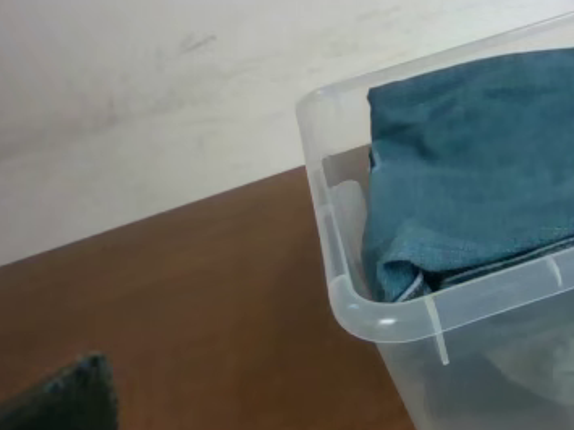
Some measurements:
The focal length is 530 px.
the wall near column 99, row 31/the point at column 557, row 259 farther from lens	the wall near column 99, row 31
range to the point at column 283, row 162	62 cm
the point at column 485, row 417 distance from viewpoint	21 cm
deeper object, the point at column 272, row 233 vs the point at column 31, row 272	the point at column 31, row 272
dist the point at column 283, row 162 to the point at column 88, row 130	21 cm
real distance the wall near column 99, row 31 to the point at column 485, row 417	51 cm
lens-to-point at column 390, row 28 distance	56 cm
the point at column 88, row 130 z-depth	59 cm
